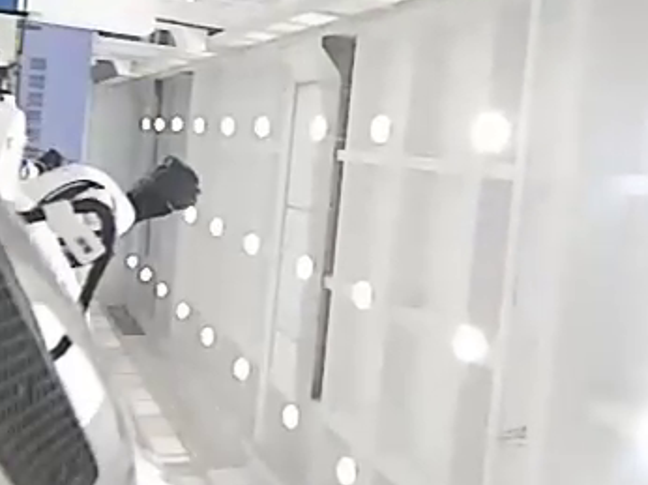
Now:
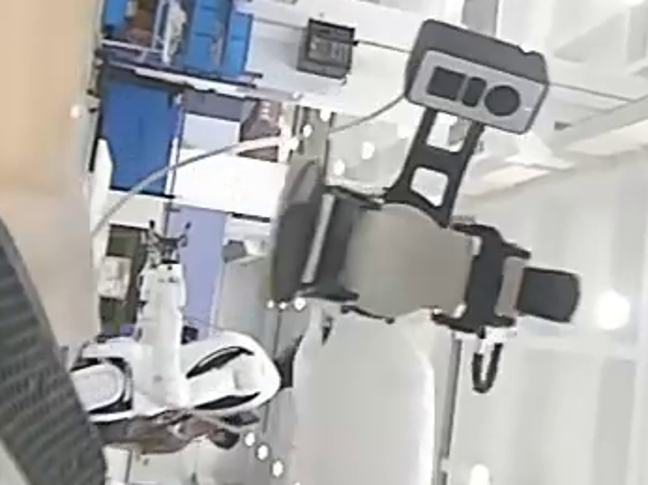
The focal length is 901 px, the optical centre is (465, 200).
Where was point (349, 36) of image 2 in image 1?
out of view
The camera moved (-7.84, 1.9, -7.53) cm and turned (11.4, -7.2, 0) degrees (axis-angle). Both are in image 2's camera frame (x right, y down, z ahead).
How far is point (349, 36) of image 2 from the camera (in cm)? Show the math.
Same point in image 1: out of view, so can't triangulate
Depth by eye ≈ 794.0 cm
